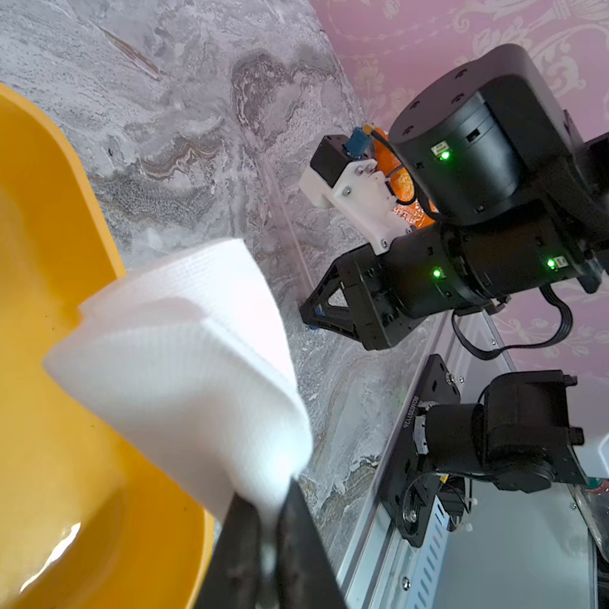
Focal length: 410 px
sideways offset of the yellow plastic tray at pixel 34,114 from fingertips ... 0.105 m to the left.
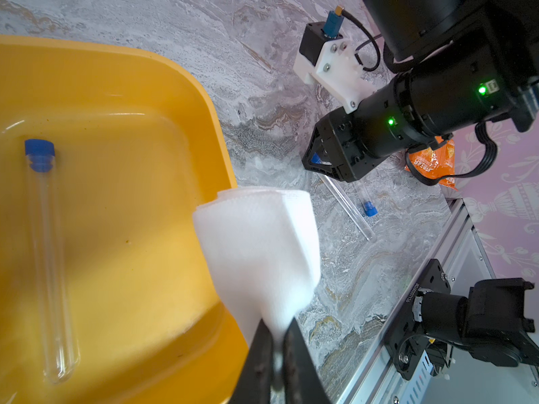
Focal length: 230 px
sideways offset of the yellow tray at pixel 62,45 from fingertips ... 0.135 m to the left.
